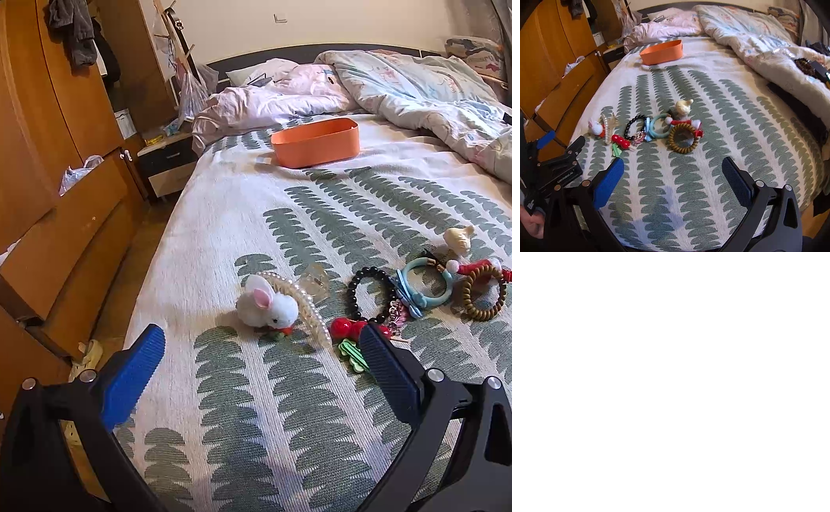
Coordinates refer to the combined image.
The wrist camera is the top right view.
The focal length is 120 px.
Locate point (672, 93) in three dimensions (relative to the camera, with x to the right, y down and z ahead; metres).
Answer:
(-0.002, -0.088, 0.331)

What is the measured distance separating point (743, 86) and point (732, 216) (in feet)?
1.036

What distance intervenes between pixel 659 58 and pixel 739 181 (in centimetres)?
53.0

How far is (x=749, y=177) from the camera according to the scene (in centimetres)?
7.0

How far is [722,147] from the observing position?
20.1 cm

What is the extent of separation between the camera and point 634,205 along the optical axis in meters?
0.160

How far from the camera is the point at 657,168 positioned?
0.206m

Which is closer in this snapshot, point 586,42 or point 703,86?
point 703,86

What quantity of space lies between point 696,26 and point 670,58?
2.214 ft

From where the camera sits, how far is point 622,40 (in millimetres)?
1075

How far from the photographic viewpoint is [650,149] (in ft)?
0.777

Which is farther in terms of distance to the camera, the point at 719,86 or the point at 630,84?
the point at 630,84

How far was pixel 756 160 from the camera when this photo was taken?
0.170m

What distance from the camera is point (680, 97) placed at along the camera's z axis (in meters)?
0.305

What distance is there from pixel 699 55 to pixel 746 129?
1.342ft

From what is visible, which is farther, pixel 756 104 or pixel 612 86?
pixel 612 86

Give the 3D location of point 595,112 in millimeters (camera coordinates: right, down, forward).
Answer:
(-262, -40, 342)
